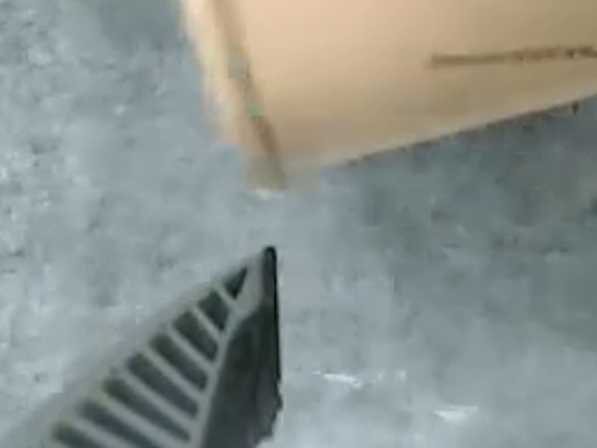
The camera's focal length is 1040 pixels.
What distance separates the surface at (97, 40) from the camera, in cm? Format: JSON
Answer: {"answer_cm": 16.5}
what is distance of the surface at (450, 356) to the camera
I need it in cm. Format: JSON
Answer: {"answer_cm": 16.0}
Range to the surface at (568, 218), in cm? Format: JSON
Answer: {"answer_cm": 15.4}
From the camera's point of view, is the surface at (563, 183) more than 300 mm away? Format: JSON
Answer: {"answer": false}
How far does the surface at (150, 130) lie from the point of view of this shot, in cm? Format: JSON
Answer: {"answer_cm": 16.5}
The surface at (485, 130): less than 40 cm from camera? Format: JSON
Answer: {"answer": true}
